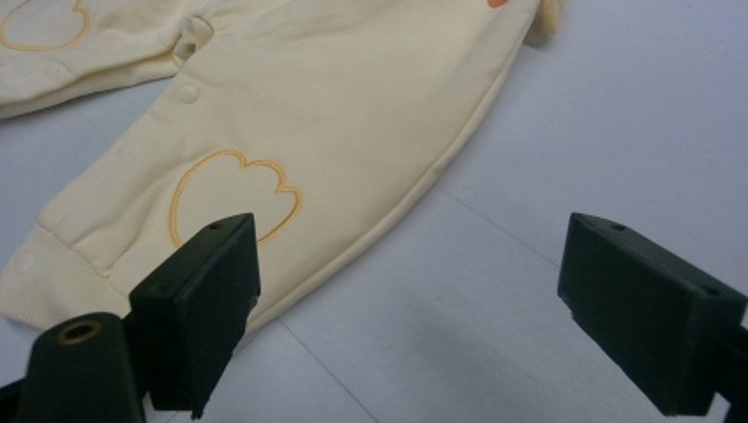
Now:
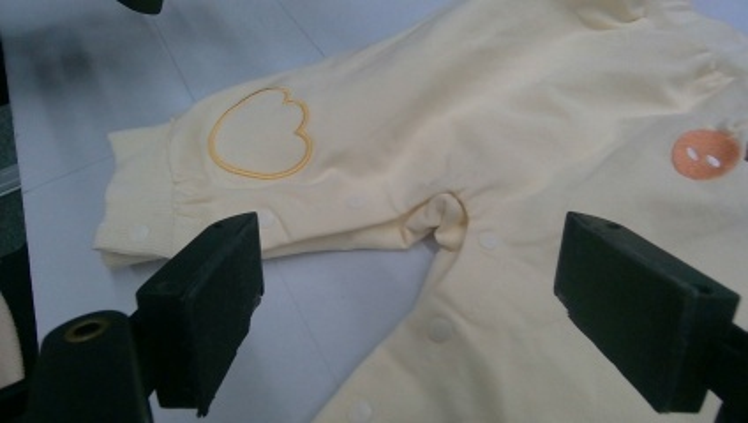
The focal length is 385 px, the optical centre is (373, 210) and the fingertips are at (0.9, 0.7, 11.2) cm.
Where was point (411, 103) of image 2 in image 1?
out of view
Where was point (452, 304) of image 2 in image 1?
[196, 75]
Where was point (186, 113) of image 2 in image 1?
out of view
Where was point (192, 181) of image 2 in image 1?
out of view
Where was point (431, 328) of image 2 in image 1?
[181, 93]
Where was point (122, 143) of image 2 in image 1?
out of view
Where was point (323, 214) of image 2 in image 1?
[102, 55]
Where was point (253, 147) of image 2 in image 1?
[39, 28]
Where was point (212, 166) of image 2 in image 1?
[2, 47]
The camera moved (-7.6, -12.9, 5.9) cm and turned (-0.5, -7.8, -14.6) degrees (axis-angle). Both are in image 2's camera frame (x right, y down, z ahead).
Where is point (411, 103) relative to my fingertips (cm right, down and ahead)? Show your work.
In image 1: out of view, so can't triangulate
Depth by eye ≈ 20.7 cm
Right of the camera = (x - centre x) × depth / focal length = (411 - 373) × 20.7 / 385 = 2.0 cm
Down from the camera = (y - centre y) × depth / focal length = (103 - 210) × 20.7 / 385 = -5.8 cm
Offset = (right, down, depth) - fingertips = (2.0, -5.8, 20.7) - (0.9, 0.7, 11.2) = (1.1, -6.5, 9.5) cm
Would the fingertips close on that exact spot? no
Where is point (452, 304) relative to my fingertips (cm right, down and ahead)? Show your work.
In image 1: (196, 75)
Lens distortion: small
Without the rotation = (196, 75) rotated by (0.5, 7.8, 14.6) degrees = (293, 45)
Shift in y = 45 - 304 = -259 px
Pixels from centre = 45 - 210 = -165 px
Depth = (focal length × move down - pixels from centre × move ahead) / shift = (385 × (-12.9) - (-165) × 5.9) / (-259) = (-4966.5 - (-973.5)) / (-259) = -3993 / (-259) = 15.4 cm
Right of the camera = (x - centre x) × depth / focal length = (452 - 373) × 15.4 / 385 = 3.2 cm
Down from the camera = (y - centre y) × depth / focal length = (304 - 210) × 15.4 / 385 = 3.8 cm
Offset = (right, down, depth) - fingertips = (3.2, 3.8, 15.4) - (0.9, 0.7, 11.2) = (2.3, 3.1, 4.2) cm
Would the fingertips close on that exact spot? no
